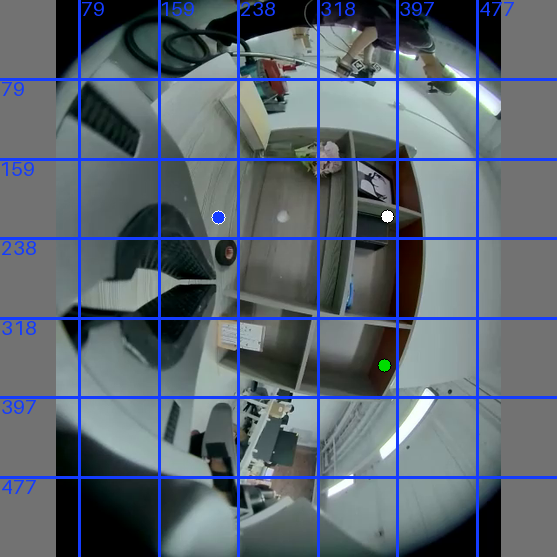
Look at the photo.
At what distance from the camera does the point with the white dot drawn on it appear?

11.9 inches

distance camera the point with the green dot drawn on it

12.2 inches

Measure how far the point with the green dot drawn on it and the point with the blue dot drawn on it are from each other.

26.0 inches

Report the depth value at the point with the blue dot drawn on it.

11.9 inches

